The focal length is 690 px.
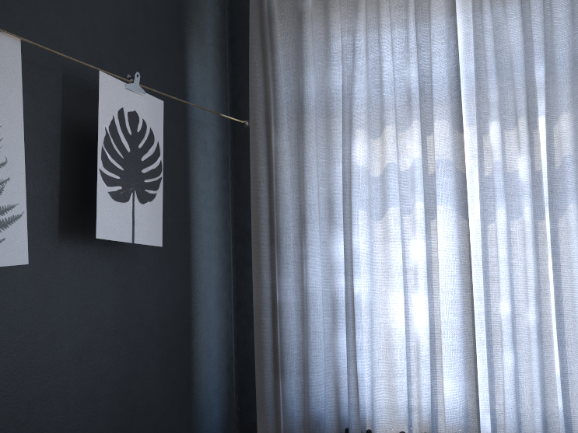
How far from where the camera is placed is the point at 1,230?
6.10 feet

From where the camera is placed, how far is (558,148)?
266cm

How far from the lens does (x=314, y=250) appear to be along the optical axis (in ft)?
10.0

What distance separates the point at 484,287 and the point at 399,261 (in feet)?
1.22

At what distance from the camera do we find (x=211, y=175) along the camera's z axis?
3.23 metres

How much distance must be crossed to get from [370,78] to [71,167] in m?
1.35

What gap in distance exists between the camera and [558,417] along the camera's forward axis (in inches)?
102

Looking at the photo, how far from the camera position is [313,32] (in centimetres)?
311

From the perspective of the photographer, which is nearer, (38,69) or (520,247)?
(38,69)

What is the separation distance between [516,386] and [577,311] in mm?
362

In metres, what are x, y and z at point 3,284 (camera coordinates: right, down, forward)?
(-0.84, 0.20, 1.97)

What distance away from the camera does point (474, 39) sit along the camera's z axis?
280 centimetres

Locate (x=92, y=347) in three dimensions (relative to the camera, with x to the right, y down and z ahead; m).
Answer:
(-0.68, 0.45, 2.34)

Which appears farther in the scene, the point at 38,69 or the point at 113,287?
the point at 113,287

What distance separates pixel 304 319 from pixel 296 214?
466 millimetres

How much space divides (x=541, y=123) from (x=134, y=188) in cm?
157

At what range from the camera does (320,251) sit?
9.94 feet

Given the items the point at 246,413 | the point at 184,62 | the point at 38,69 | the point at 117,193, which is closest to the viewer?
the point at 38,69

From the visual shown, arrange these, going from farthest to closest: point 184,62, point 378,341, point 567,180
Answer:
point 184,62 → point 378,341 → point 567,180

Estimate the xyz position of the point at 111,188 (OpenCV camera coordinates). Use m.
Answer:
(-0.60, -0.10, 2.31)

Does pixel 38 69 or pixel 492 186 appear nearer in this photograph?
pixel 38 69

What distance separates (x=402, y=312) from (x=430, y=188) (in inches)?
20.8

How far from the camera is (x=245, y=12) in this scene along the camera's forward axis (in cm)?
345
